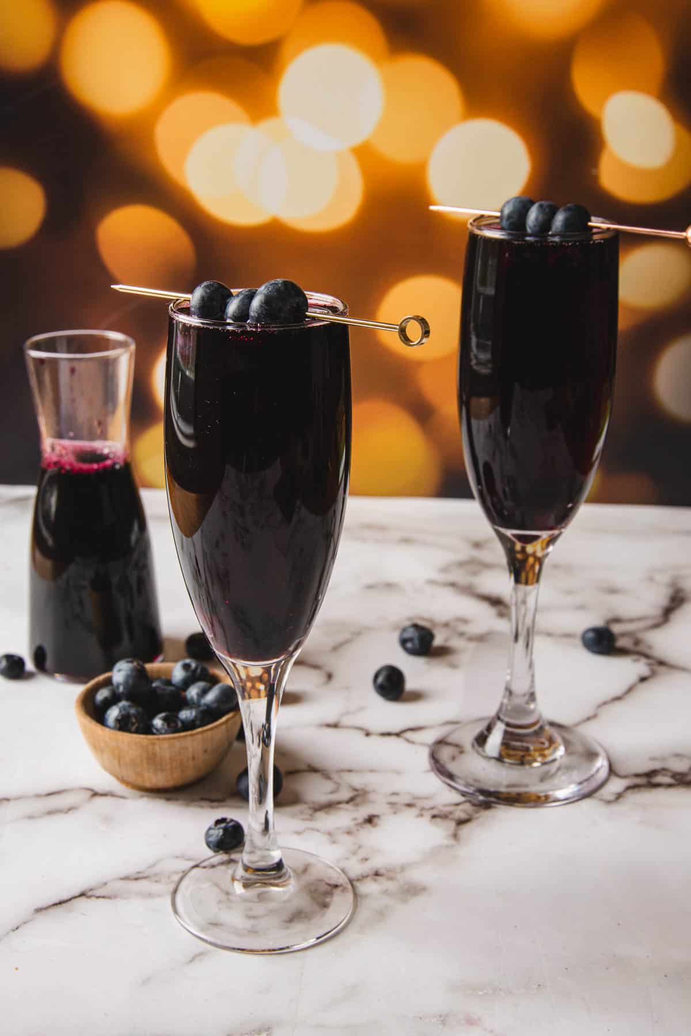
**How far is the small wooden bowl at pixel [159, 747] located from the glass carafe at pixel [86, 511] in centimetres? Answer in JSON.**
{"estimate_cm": 13.5}

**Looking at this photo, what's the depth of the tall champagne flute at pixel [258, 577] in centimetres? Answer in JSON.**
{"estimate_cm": 53.1}

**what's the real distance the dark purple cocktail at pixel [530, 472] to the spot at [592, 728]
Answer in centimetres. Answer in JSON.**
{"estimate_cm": 12.3}

